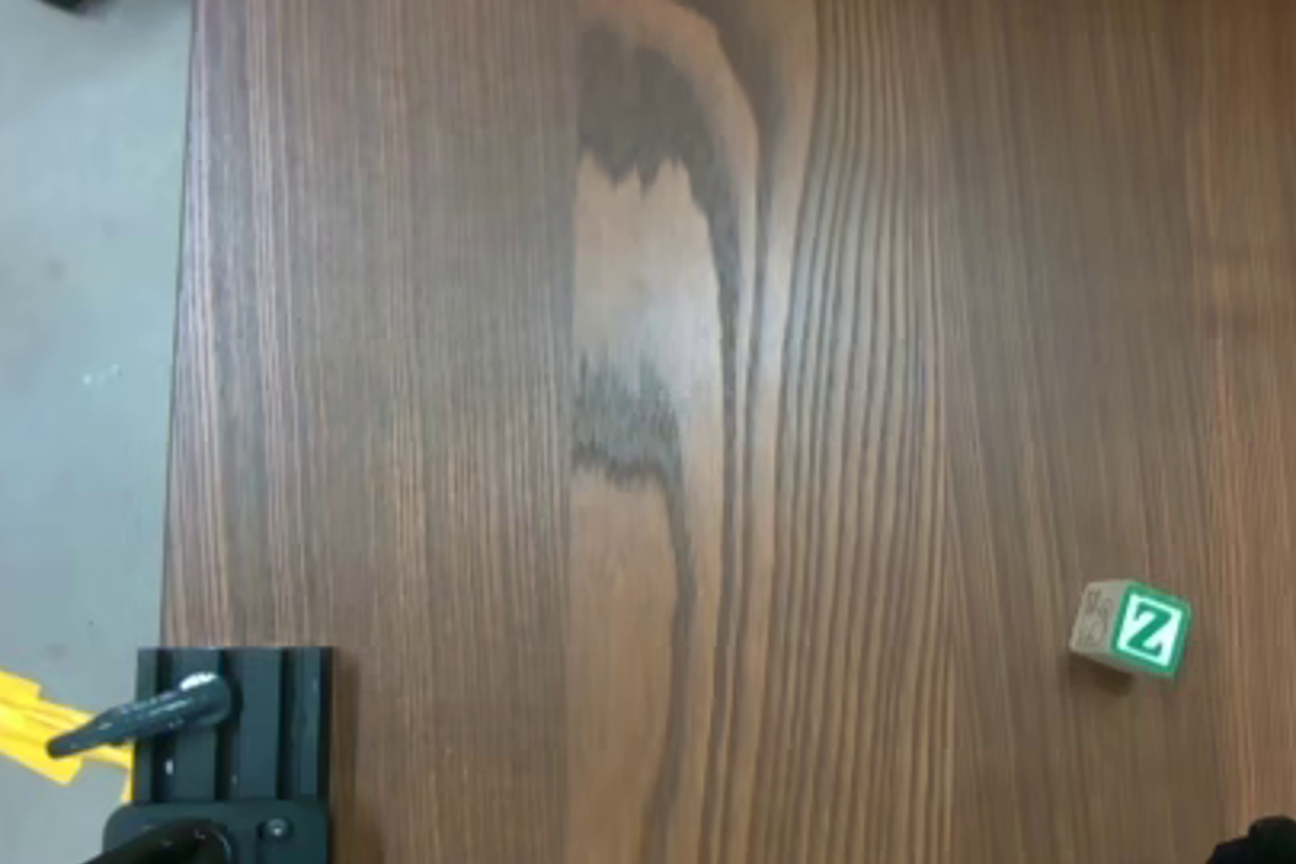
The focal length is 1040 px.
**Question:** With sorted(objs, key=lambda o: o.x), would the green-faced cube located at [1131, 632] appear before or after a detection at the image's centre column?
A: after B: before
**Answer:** A

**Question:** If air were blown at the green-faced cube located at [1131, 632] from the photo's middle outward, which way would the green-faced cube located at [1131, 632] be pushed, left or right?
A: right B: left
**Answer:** A

